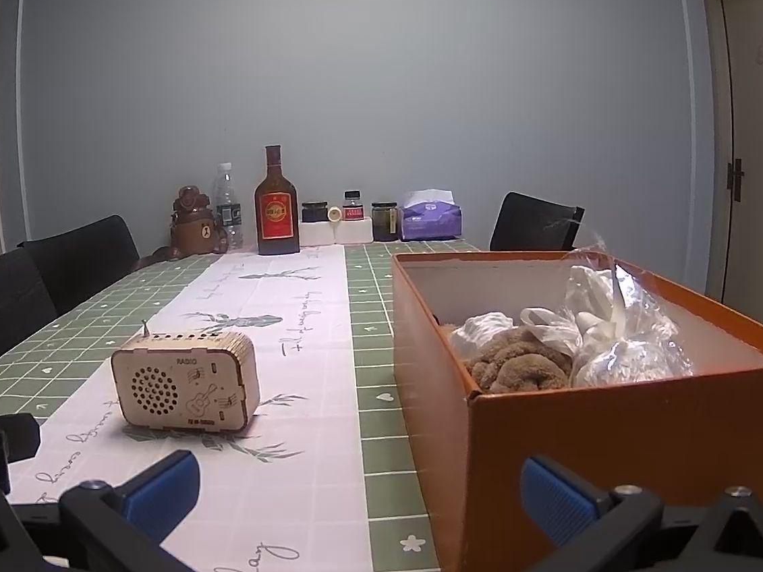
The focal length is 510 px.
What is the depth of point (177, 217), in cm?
118.4
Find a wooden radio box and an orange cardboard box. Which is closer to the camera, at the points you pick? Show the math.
Wooden radio box: at (187, 380), depth ≈ 37.5 cm
Orange cardboard box: at (727, 425), depth ≈ 19.4 cm
Depths: 19.4 < 37.5
Closer: orange cardboard box
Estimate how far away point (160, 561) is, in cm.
6.5
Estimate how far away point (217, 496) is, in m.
0.311
